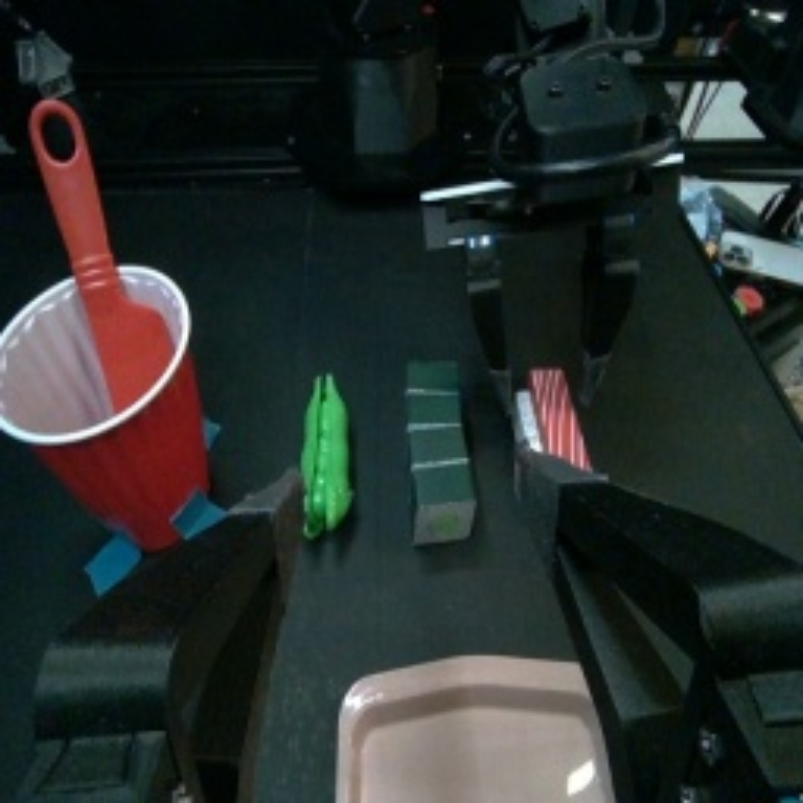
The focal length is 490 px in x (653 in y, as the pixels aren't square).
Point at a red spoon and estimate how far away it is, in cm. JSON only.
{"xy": [76, 199], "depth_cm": 28.2}
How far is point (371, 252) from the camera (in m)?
0.502
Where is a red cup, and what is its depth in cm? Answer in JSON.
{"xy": [95, 374], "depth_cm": 32.2}
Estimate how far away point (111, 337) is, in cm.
31.0
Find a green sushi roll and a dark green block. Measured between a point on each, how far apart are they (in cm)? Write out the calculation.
Green sushi roll: pixel (327, 462), depth ~ 34.6 cm
Dark green block: pixel (437, 450), depth ~ 33.7 cm
Offset across the image ~ 7.7 cm
Depth offset = 34.6 - 33.7 = 0.9 cm
Total distance = sqrt(offset across the image**2 + depth offset**2) = sqrt(7.7**2 + 0.9**2) = 7.8 cm
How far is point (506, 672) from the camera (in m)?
0.282
